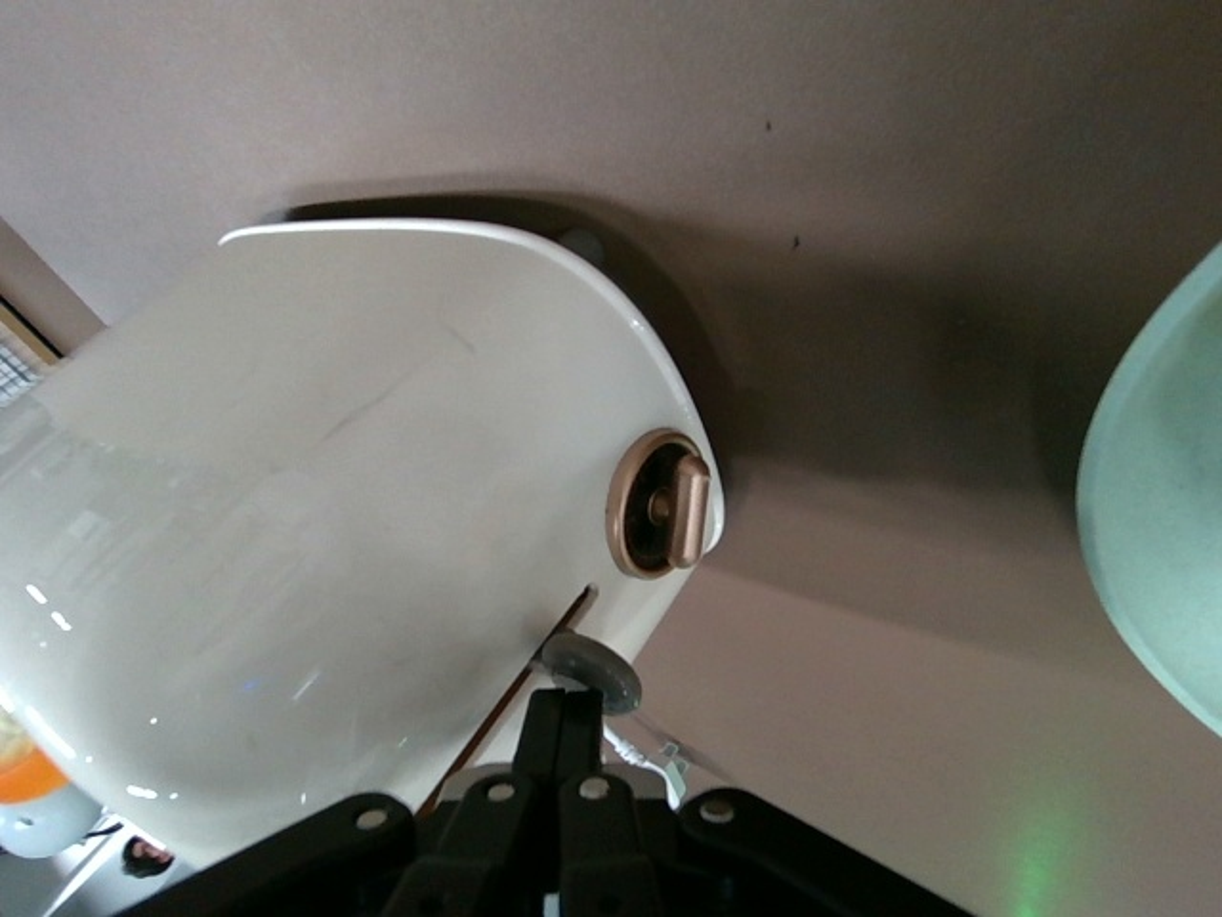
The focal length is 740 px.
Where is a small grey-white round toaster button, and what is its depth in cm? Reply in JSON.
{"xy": [596, 669], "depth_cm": 15.7}
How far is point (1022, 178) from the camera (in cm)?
12.7
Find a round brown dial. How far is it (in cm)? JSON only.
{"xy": [659, 503], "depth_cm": 18.8}
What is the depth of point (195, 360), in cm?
18.6
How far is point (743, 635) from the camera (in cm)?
32.2
